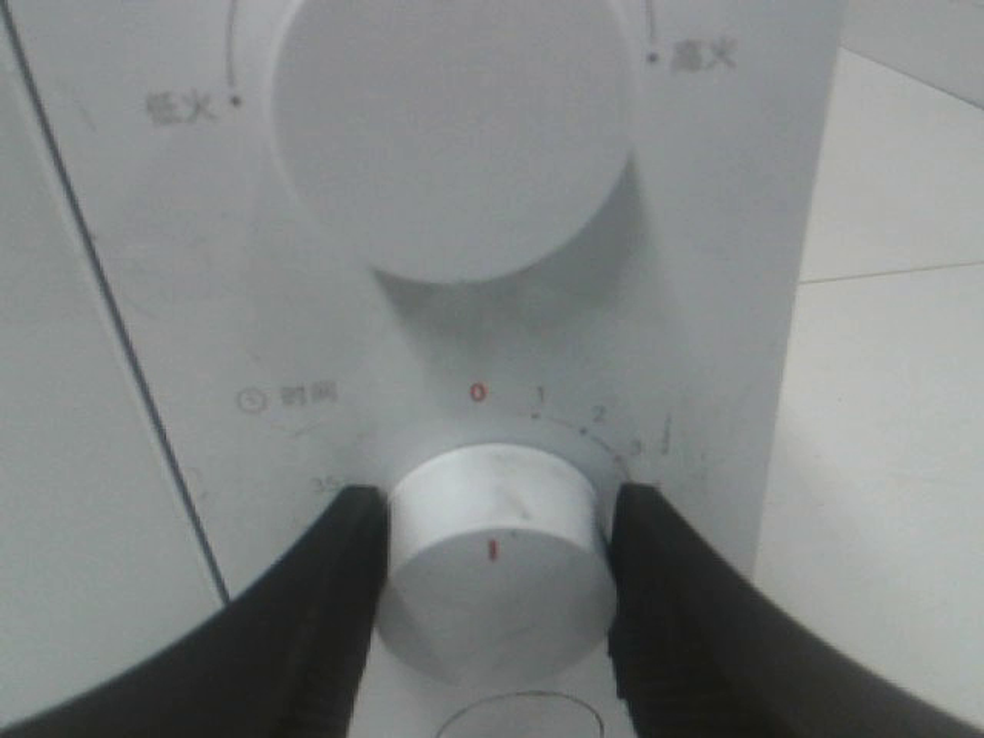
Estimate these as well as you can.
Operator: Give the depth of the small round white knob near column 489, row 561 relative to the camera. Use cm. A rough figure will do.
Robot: 11 cm
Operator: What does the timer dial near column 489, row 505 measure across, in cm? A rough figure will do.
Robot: 3 cm
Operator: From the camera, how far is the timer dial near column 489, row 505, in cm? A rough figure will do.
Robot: 11 cm
